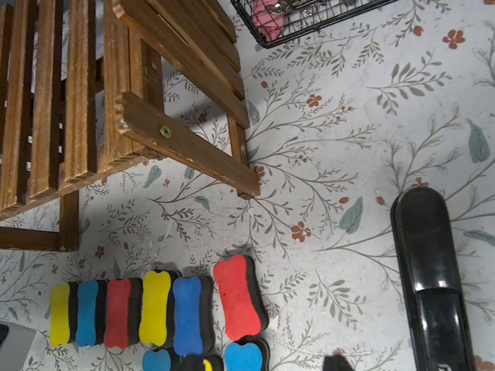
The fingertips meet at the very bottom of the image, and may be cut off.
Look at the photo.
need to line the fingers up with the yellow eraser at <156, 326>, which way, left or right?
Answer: That's left.
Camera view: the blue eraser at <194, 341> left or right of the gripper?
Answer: Easy: left.
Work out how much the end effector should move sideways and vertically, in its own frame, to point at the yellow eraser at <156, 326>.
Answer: It's 5 inches to the left and 6 inches down in the gripper's frame.
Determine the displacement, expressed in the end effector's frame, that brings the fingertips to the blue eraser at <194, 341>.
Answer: In the tool frame, the offset from the fingertips to the blue eraser at <194, 341> is 3 inches to the left, 6 inches down and 5 inches forward.
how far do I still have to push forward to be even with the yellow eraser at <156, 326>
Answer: 6 inches ahead.
